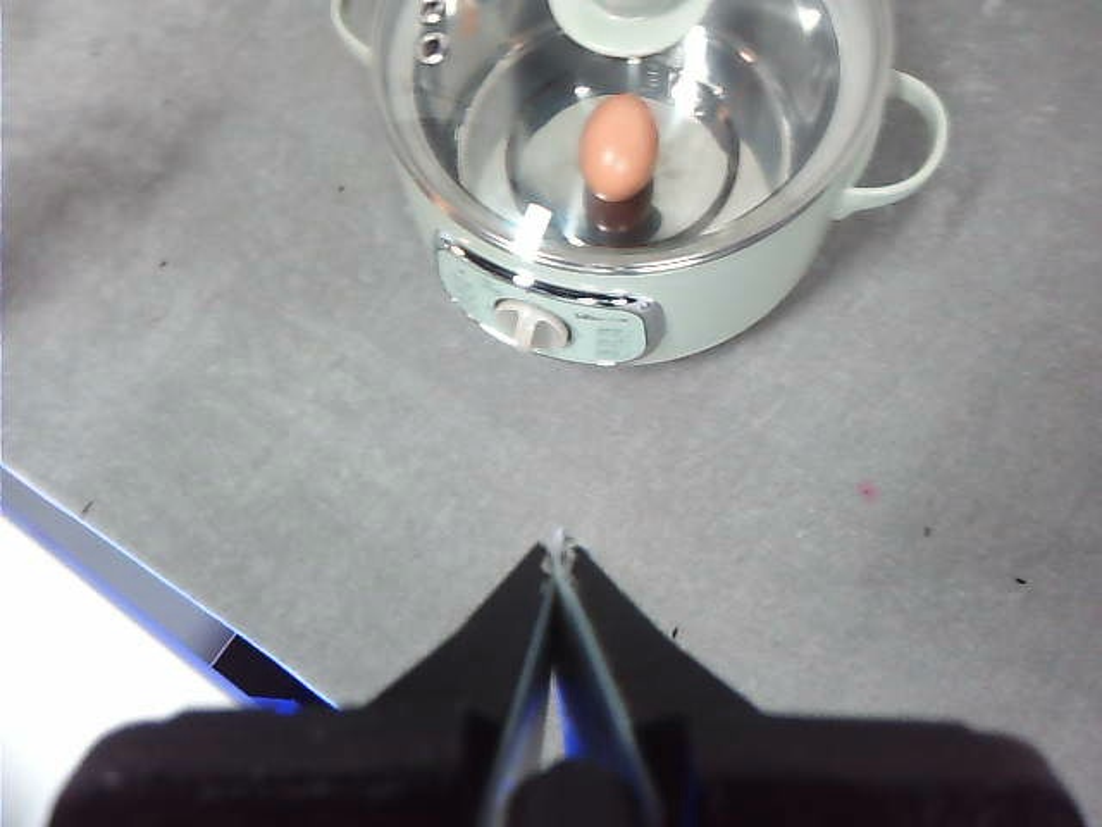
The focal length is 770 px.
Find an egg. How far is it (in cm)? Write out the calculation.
Pixel: (617, 154)
Edge pixels: (619, 95), (619, 200)
Size in pixels = 200 − 95 = 105 px
Real size ≈ 5.4 cm
Distance from the camera = focal length × real size ÷ size in pixels = 770 × 5.4 ÷ 105 = 39.6 cm
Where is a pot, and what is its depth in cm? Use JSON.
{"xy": [767, 93], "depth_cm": 43.8}
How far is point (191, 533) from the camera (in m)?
0.451
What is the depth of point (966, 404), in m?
0.443
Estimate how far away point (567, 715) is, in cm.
10.6
